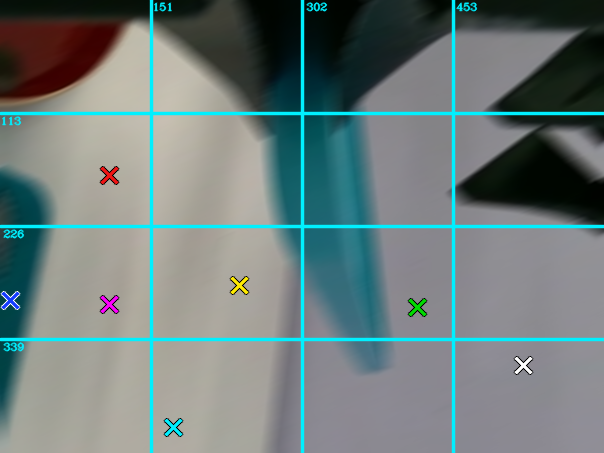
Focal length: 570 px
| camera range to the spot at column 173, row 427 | 52.4 centimeters. |
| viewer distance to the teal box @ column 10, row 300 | 29.7 centimeters. |
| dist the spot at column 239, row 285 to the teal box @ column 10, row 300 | 35.9 centimeters. |
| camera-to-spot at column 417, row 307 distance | 74.5 centimeters. |
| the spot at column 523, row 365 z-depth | 68.3 centimeters. |
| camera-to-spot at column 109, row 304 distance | 43.6 centimeters. |
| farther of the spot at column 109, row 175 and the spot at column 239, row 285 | The spot at column 239, row 285. |
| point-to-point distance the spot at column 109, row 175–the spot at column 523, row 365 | 52.3 centimeters. |
